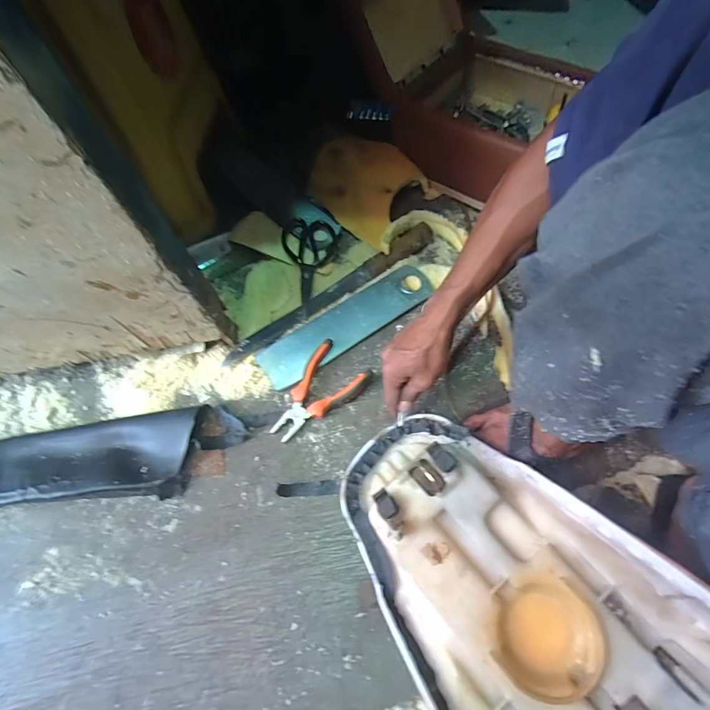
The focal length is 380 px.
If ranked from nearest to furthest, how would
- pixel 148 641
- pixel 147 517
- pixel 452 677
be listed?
pixel 452 677
pixel 148 641
pixel 147 517

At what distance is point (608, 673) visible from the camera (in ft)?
1.160

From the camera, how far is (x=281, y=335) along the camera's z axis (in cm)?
60.2

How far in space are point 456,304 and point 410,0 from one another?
25.94 inches

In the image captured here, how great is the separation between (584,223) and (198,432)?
51.8 cm

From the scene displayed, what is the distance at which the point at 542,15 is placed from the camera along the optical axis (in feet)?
3.387

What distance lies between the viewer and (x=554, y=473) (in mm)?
504

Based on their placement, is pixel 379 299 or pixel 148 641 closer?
pixel 148 641

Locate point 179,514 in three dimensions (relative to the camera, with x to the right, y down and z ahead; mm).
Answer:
(-227, 206, 492)

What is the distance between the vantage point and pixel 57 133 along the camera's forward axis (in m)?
0.278

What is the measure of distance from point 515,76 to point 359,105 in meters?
0.309

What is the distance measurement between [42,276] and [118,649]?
1.364 ft

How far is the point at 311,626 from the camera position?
0.427 metres

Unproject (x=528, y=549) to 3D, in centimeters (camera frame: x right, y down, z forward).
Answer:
(18.1, 20.4, 39.9)

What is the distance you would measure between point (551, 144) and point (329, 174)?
0.448 meters

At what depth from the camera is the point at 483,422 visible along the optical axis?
50.1cm

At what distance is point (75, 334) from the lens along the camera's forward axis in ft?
1.598

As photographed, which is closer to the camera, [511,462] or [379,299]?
[511,462]

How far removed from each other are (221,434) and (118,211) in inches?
12.22

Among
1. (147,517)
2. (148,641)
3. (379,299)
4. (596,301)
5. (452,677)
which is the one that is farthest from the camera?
(379,299)

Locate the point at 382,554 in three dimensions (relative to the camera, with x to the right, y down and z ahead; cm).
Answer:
(3.2, 23.3, 44.3)

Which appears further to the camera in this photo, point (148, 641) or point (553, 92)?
point (553, 92)

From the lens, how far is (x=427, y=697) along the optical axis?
357 mm
